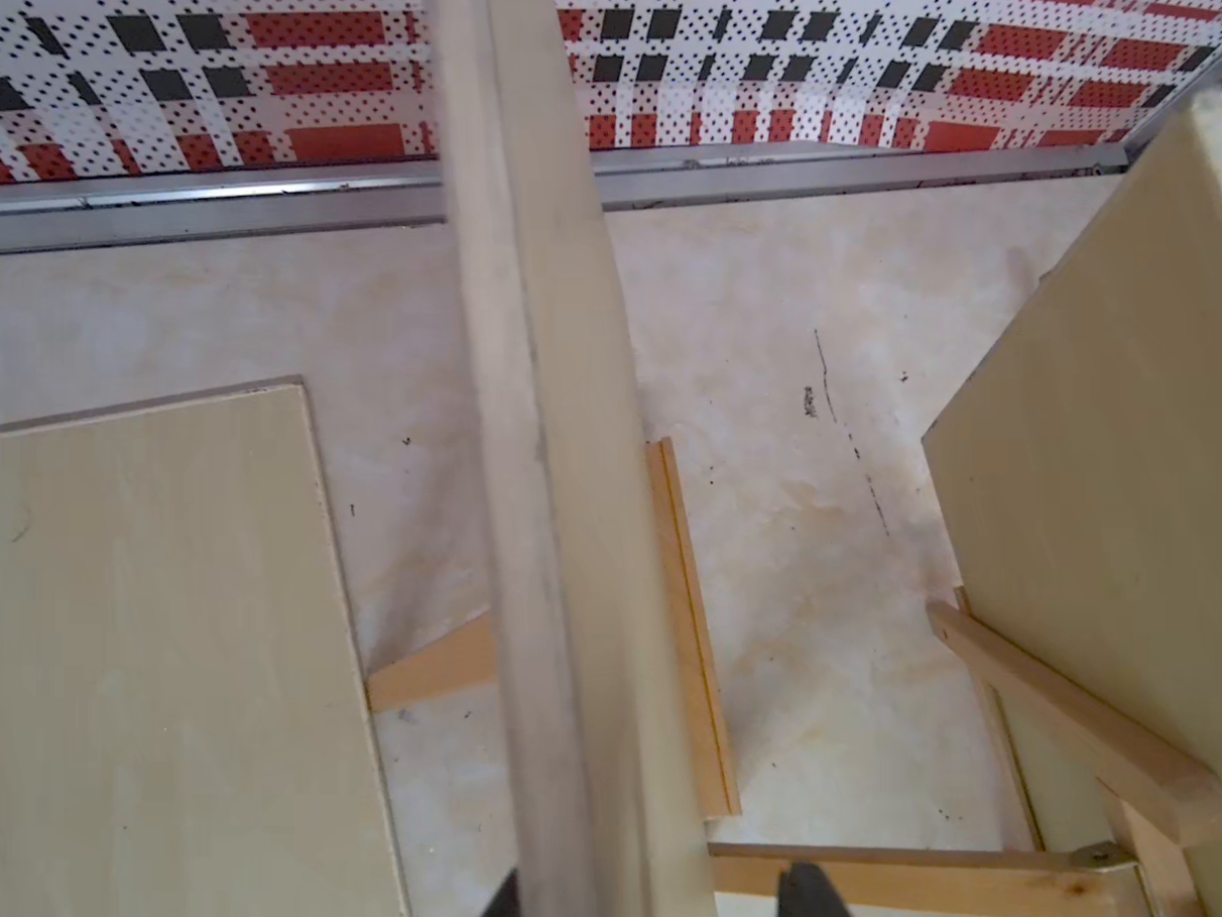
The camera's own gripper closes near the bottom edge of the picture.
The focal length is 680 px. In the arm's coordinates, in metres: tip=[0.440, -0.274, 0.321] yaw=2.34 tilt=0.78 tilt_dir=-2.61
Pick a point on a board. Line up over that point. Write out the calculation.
Board: at (1170, 521)
Spot straight below the gripper: (539, 777)
Error right in the image ≈ 0.144 m
Error up in the image ≈ 0.071 m
Image right, in the arm's axes = (cos(yaw), sin(yaw)) = (cos(2.34), sin(2.34)) = (-0.696, 0.718)
Image up, in the arm's axes = (-sin(yaw), cos(yaw)) = (-0.718, -0.696)
Move = error right * image right + error up * image up = 0.144 * (-0.696, 0.718) + 0.071 * (-0.718, -0.696) = (-0.151, 0.054) m
New position = tip + move = (0.440, -0.274) + (-0.151, 0.054) = (0.289, -0.220) m
Distance to move = sqrt((-0.151)^2 + 0.054^2) = 0.160 m
Lined up before moving (within 0.02 m)? 0.160 >= 0.02, so no
